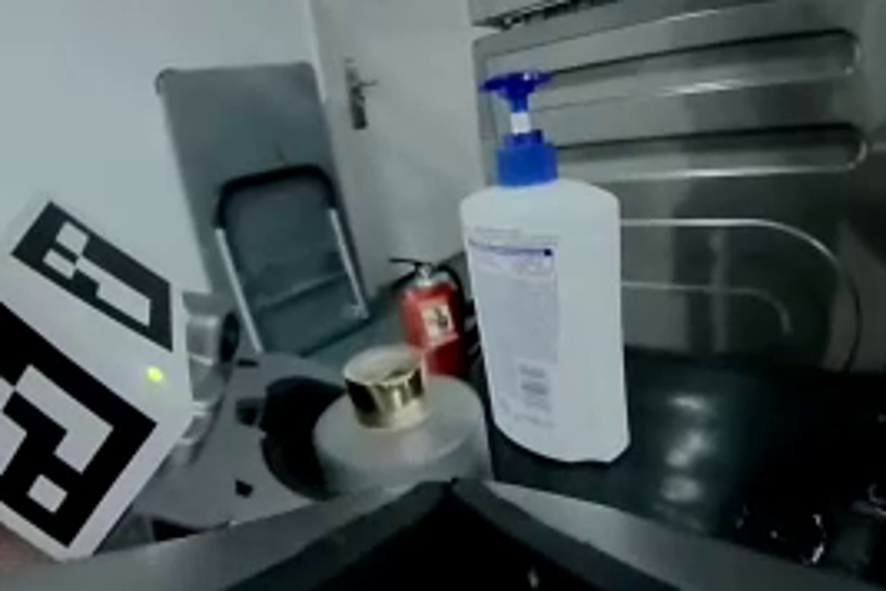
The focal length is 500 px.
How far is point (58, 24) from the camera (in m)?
1.282
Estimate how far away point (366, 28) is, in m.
2.268
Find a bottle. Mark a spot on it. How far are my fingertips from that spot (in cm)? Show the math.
Where the fingertips would meet: pixel (411, 480), depth ≈ 10.7 cm
Bottle: pixel (406, 426), depth ≈ 17.2 cm
Forward = object depth - fingertip depth = 17.2 - 10.7 = 6.5 cm
Right of the fingertips ≈ -0.6 cm
Down from the fingertips ≈ 1.2 cm
Straight-line distance = sqrt(forward^2 + right^2 + down^2) = sqrt(6.5^2 + (-0.6)^2 + 1.2^2) = 6.6 cm
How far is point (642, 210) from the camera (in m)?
0.566
